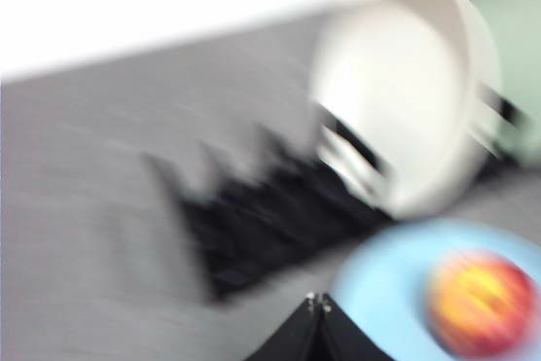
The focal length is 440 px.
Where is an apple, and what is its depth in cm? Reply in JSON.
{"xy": [483, 305], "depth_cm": 28.8}
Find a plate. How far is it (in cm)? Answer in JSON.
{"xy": [389, 276], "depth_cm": 37.7}
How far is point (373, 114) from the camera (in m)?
0.44
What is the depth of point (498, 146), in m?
0.44
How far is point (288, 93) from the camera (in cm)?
60.7
